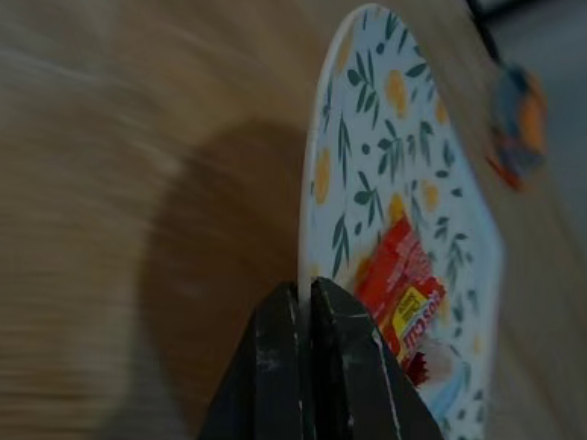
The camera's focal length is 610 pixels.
range to pixel 298,0 (inches) = 9.6
depth separation pixel 219,424 to pixel 473,337 (inches) = 7.7
pixel 276,120 distance from lens (inches) = 7.6
far object pixel 307,32 vs pixel 55,179 = pixel 307,32
pixel 288,322 z distance from camera (inches) = 3.6
Euclidean pixel 298,0–pixel 55,179 (inches) = 6.4
